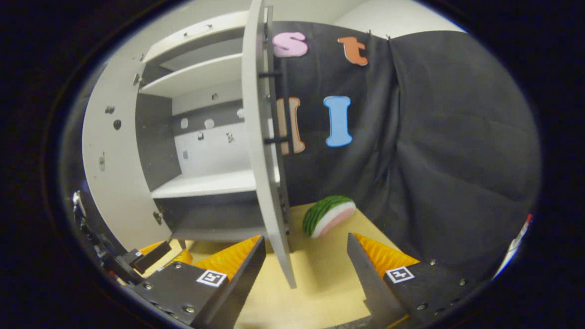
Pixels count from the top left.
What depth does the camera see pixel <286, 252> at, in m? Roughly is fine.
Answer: The distance from the camera to pixel <286, 252> is 0.19 metres.
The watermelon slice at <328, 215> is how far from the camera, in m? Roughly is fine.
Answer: Judging by eye, the watermelon slice at <328, 215> is 0.55 metres from the camera.
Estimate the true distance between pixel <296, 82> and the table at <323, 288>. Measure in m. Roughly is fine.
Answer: distance from pixel <296, 82> to the table at <323, 288> is roughly 0.93 metres
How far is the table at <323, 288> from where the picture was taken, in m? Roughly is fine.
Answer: Looking through the camera, the table at <323, 288> is about 0.32 metres away.
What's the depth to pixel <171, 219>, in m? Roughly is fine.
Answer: The range from the camera to pixel <171, 219> is 0.48 metres.
